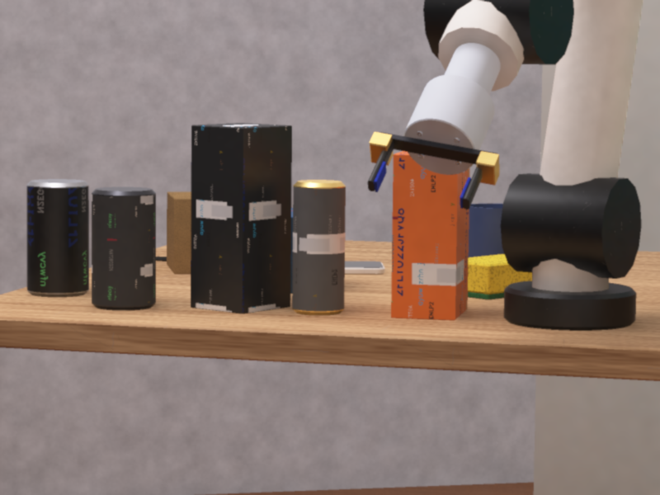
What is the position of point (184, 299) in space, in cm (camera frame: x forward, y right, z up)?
(231.2, -15.4, -5.6)

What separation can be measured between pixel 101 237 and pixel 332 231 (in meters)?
0.235

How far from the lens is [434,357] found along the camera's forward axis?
80.75 inches

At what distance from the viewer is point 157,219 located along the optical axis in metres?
4.989

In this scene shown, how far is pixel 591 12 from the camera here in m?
2.161

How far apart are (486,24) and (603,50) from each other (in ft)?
0.735

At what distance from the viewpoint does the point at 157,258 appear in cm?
268.1

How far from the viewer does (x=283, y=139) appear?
223.3cm

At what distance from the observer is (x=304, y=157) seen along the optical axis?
5.049m

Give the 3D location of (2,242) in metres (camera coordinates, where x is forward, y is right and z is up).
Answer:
(4.917, -0.739, 0.010)

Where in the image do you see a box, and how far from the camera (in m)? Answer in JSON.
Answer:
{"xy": [428, 242], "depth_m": 2.171}

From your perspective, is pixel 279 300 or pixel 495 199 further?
pixel 495 199

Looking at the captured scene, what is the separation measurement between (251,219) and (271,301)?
92 millimetres

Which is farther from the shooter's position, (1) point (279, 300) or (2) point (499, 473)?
(2) point (499, 473)

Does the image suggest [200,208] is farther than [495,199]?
No

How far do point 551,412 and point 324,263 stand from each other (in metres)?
1.368

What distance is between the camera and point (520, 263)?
7.082 feet

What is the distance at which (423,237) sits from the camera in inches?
85.50
